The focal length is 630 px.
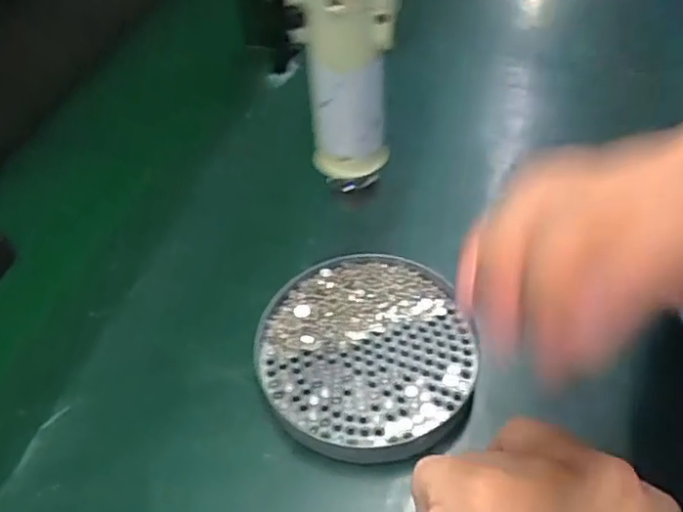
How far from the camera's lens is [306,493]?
0.973 feet

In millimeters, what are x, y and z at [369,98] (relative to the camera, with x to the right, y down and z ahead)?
(13, -72, 287)

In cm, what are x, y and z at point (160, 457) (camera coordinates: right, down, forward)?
(-9.0, 10.0, 31.2)

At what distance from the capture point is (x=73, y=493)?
0.299 m

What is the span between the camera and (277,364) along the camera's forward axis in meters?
0.329

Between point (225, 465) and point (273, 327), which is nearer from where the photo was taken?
point (225, 465)

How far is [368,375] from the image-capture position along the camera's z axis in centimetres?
32.2

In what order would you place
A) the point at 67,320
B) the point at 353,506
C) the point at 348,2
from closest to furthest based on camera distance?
the point at 348,2 → the point at 353,506 → the point at 67,320

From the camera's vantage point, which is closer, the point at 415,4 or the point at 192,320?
the point at 192,320

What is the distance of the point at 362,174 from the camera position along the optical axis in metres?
0.320

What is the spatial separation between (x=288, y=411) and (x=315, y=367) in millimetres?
27

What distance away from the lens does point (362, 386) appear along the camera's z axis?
31.9 centimetres

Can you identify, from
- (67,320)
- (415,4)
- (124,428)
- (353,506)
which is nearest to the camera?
(353,506)

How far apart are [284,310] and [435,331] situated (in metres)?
0.083

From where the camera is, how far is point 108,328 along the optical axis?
14.14 inches

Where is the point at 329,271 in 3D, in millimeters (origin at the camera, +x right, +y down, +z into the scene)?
(-7, 9, 359)

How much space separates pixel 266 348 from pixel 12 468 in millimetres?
135

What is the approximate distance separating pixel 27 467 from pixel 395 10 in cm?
27.2

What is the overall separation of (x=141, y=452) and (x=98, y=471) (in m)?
0.021

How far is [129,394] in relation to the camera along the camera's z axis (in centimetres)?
33.4

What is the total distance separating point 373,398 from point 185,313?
13.1cm

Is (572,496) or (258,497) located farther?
(258,497)

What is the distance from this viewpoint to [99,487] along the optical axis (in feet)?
0.993
